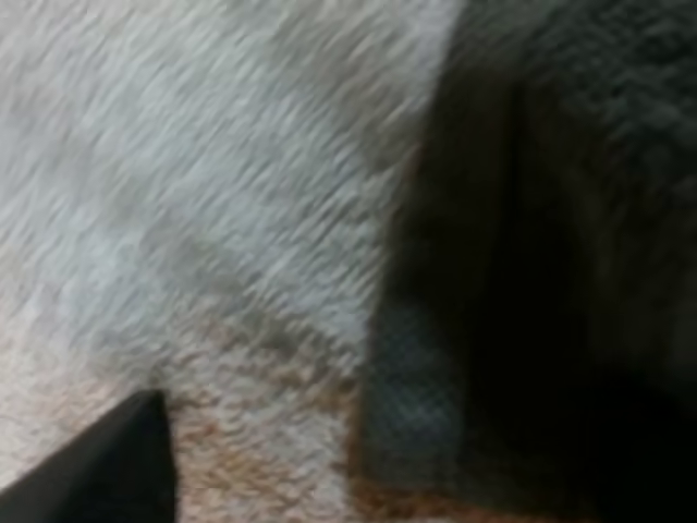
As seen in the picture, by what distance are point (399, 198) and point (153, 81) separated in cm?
5.3

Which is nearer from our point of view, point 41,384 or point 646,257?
point 646,257

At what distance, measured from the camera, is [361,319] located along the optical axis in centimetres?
12.2

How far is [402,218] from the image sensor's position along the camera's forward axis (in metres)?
0.11

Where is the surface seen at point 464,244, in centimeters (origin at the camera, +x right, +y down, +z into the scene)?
(1.8, -0.4, 10.9)

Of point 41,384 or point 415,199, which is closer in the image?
point 415,199

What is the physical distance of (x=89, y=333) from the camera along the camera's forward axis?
0.14 meters

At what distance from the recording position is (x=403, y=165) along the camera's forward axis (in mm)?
117

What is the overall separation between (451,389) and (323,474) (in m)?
0.04

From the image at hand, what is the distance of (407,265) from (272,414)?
42mm

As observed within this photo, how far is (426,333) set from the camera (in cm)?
11.1

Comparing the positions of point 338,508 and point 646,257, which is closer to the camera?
point 646,257

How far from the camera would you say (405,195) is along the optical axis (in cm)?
11.5

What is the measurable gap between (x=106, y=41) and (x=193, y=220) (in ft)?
0.13

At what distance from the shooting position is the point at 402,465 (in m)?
0.11

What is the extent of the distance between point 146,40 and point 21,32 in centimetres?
2.7

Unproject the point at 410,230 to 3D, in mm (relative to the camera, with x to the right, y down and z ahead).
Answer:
(9, -7, 113)

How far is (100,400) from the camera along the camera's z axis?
5.31 inches

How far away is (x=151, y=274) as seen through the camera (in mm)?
129

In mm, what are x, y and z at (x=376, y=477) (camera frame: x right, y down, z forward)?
(4, 37, 118)
